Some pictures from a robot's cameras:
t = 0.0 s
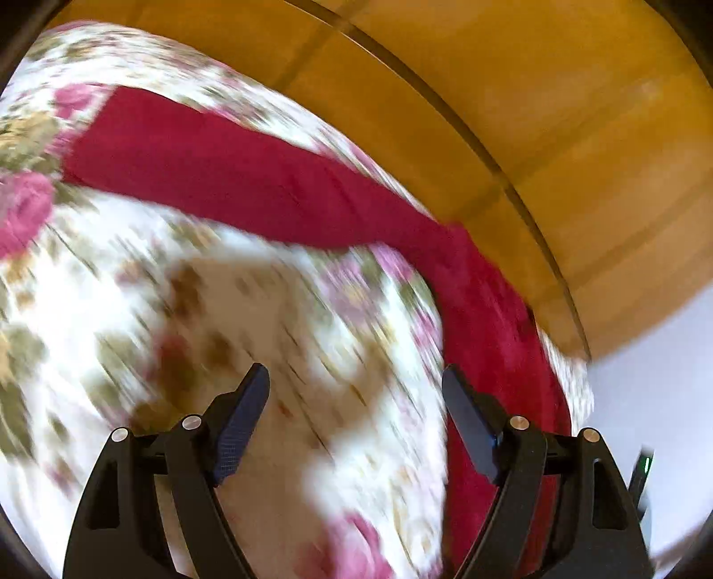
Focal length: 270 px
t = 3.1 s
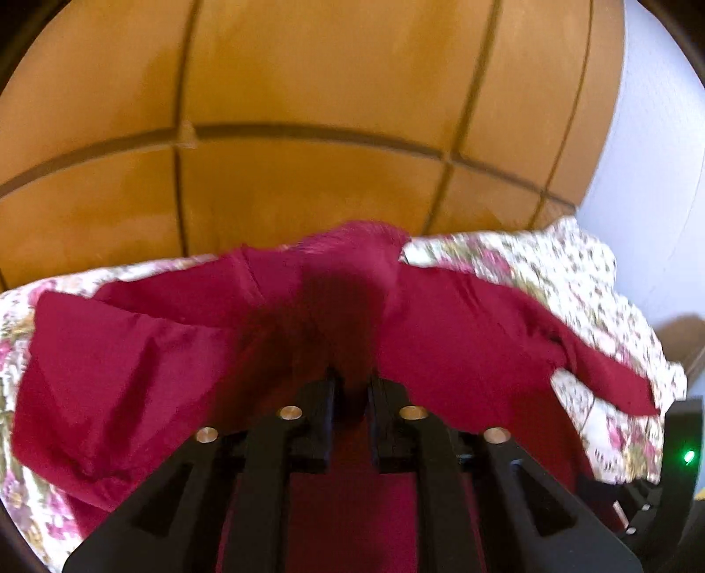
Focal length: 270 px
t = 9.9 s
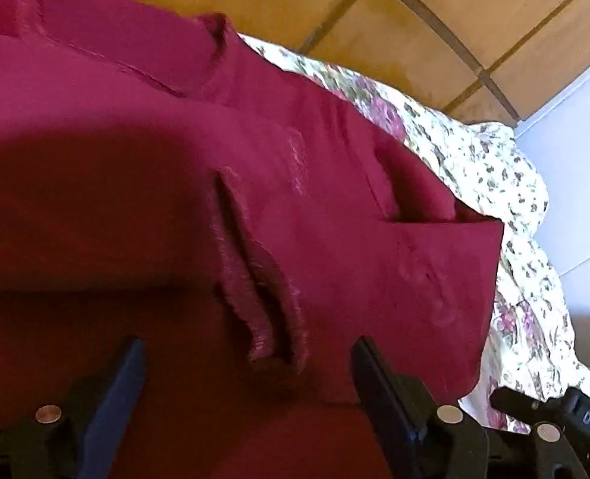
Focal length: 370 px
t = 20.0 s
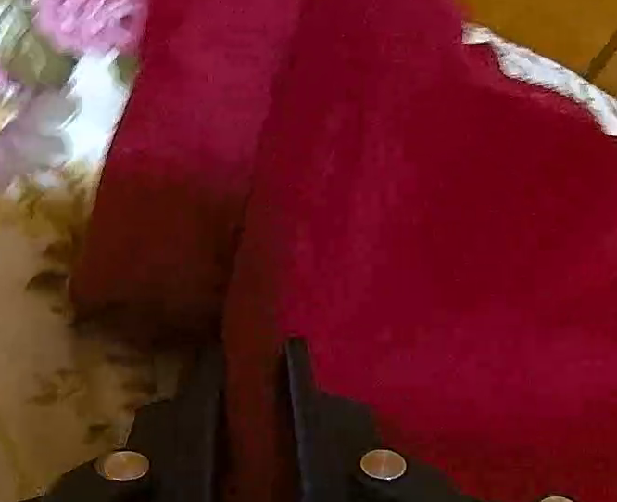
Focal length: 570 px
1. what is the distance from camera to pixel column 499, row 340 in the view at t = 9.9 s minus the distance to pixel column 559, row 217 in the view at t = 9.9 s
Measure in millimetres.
About -462 mm.
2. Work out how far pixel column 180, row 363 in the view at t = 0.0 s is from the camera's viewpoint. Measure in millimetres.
99 mm or so.
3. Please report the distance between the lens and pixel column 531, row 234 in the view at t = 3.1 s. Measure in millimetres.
It's about 581 mm away.
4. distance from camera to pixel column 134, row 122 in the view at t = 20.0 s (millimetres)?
The camera is 162 mm from pixel column 134, row 122 in the view at t = 20.0 s.
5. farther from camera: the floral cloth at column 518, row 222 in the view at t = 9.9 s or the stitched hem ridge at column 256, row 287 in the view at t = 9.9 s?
The farther one is the floral cloth.
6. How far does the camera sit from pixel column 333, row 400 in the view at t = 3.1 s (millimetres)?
88 mm or so.
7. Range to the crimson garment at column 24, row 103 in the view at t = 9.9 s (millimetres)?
Roughly 102 mm from the viewpoint.
